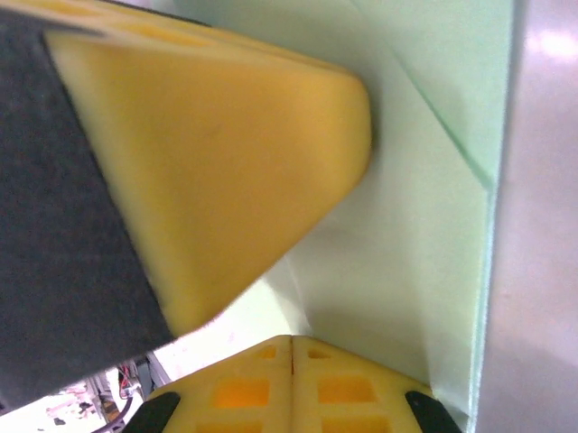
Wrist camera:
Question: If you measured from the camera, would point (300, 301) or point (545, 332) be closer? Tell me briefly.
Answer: Going with point (545, 332).

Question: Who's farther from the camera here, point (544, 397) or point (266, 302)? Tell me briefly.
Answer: Point (266, 302) is further away.

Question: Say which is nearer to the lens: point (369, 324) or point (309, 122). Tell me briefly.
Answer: Point (309, 122) is the nearer one.

